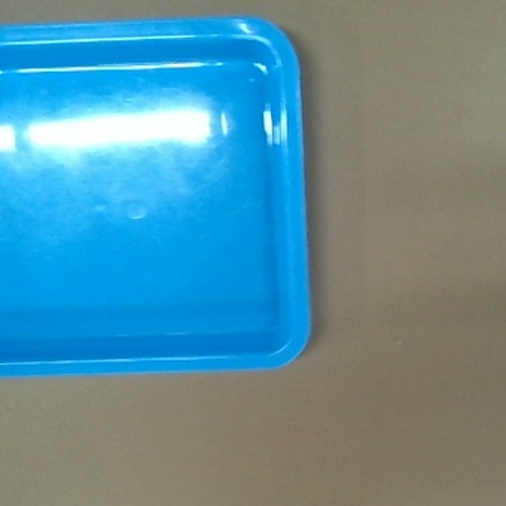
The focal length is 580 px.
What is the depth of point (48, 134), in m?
0.45
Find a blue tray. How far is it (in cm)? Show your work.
Location: (88, 186)
Edges: (72, 25), (85, 373)
Size in pixels = sqrt((85 - 72)**2 + (373 - 25)**2) = 348 px
Actual size ~ 26.5 cm
Distance from the camera = focal length * actual size / size in pixels = 580 * 26.5 / 348 = 44.2 cm
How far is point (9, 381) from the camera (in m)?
0.51
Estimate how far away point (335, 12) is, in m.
0.43
